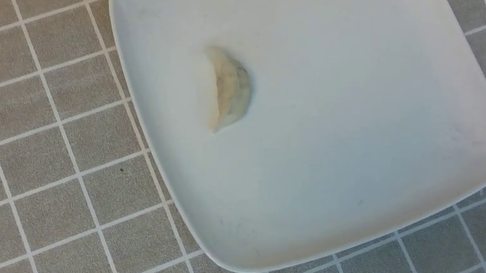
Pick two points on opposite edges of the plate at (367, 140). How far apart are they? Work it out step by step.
Actual size ≈ 23.7 cm
Edges: (149, 143), (454, 19)
Size in pixels = sqrt((454 - 149)^2 + (143 - 19)^2) = 329 px
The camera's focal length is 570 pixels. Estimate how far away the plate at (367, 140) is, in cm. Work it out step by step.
Depth = focal length * actual size / size in pixels = 570 * 23.7 / 329 = 41.1 cm
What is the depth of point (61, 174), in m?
0.39
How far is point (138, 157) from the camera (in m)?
0.39
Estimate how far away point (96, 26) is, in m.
0.41
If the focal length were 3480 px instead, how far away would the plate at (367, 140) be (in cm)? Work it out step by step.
Depth = focal length * actual size / size in pixels = 3480 * 23.7 / 329 = 250.7 cm
